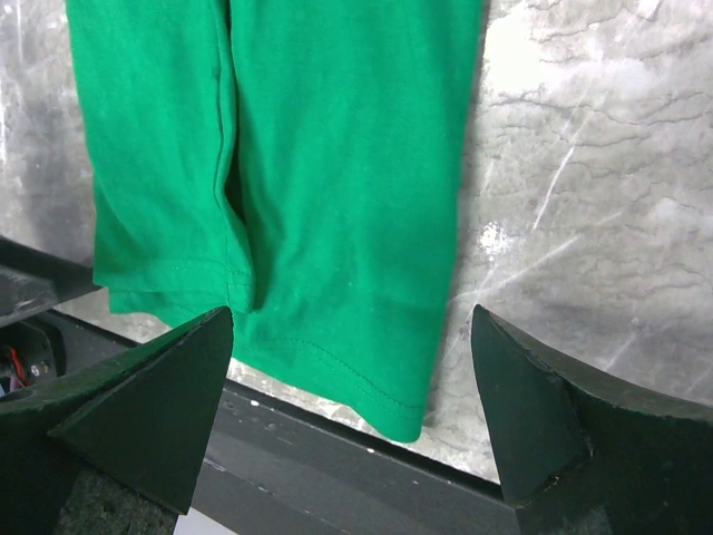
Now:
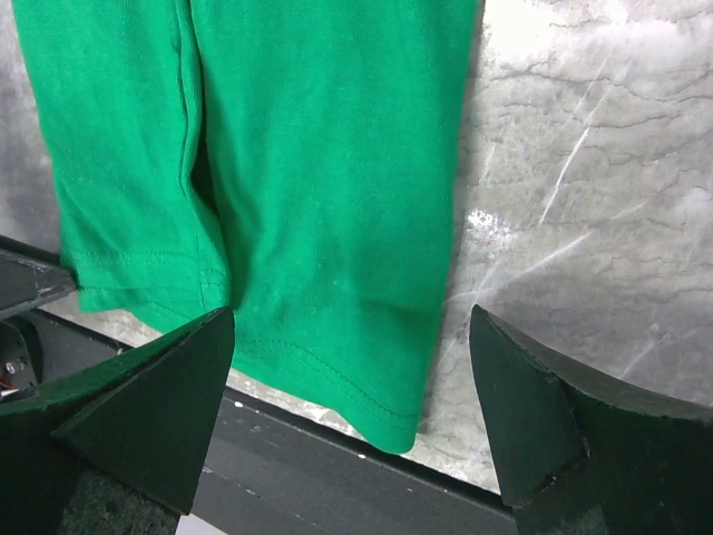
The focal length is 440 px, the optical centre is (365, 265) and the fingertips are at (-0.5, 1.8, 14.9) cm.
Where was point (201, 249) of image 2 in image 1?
[229, 253]
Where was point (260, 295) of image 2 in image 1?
[281, 296]
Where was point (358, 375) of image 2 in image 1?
[369, 369]
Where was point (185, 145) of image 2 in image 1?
[220, 159]
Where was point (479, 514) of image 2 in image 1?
[480, 504]
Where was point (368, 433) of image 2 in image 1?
[378, 424]
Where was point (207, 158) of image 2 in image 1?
[238, 172]
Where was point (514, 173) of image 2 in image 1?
[510, 185]
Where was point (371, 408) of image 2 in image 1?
[382, 400]
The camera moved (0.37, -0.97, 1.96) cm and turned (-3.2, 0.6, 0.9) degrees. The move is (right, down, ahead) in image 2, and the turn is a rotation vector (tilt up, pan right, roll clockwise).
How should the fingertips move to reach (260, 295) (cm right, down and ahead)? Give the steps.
Same point in image 1: (281, 296)
Lens distortion: small
Without the rotation = (281, 296) rotated by (3.2, -0.6, -0.9) degrees = (277, 273)
Parallax in y = 273 − 295 = -22 px
Pixels from centre = 273 − 265 = 8 px
Depth = (focal length × move down − pixels from centre × move ahead) / parallax = (440 × (-0.97) − 8 × 1.96) / (-22) = (-426.8 − 15.68) / (-22) = -442.48 / (-22) = 20.1 cm
Right of the camera = (x − centre x) × depth / focal length = (260 − 365) × 20.1 / 440 = -4.8 cm
Down from the camera = (y − centre y) × depth / focal length = (295 − 265) × 20.1 / 440 = 1.4 cm
From the fingertips = (right, down, depth) − fingertips = (-4.8, 1.4, 20.1) − (-0.5, 1.8, 14.9) = (-4.3, -0.4, 5.2) cm
If I closed now, would that point be between the fingertips? no
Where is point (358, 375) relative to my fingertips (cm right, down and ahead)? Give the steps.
Same point in image 1: (369, 369)
Lens distortion: small
Without the rotation = (369, 369) rotated by (3.2, -0.6, -0.9) degrees = (366, 343)
Parallax in y = 343 − 375 = -32 px
Pixels from centre = 343 − 265 = 78 px
Depth = (focal length × move down − pixels from centre × move ahead) / parallax = (440 × (-0.97) − 78 × 1.96) / (-32) = (-426.8 − 152.88) / (-32) = -579.68 / (-32) = 18.1 cm
Right of the camera = (x − centre x) × depth / focal length = (358 − 365) × 18.1 / 440 = -0.3 cm
Down from the camera = (y − centre y) × depth / focal length = (375 − 265) × 18.1 / 440 = 4.5 cm
From the fingertips = (right, down, depth) − fingertips = (-0.3, 4.5, 18.1) − (-0.5, 1.8, 14.9) = (0.2, 2.7, 3.2) cm
If I closed now, would that point be between the fingertips? no
